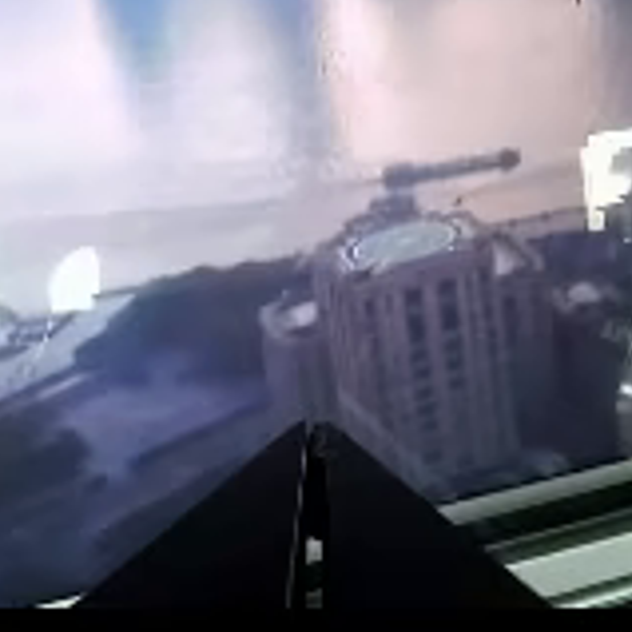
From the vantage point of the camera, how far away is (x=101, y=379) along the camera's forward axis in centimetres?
43.5

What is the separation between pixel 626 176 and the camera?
0.487 meters

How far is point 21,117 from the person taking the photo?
39.6cm

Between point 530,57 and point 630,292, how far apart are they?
137 mm

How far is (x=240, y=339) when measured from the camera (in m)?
0.449

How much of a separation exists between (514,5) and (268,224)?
15.5 cm

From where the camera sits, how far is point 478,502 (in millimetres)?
514

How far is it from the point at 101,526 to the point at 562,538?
0.250m

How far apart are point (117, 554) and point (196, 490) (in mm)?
48

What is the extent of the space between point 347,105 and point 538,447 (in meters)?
0.213

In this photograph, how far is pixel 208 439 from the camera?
1.502 ft

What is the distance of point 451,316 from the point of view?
0.479m

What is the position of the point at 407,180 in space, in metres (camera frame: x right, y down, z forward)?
(0.043, -0.064, 0.453)

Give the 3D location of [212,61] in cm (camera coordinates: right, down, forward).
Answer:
(-4.5, -11.1, 41.2)

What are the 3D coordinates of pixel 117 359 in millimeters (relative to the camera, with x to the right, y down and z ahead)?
(-91, 20, 435)

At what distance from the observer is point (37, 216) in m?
0.408

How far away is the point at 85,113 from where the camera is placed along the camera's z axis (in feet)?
1.322

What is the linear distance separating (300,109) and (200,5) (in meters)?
0.063
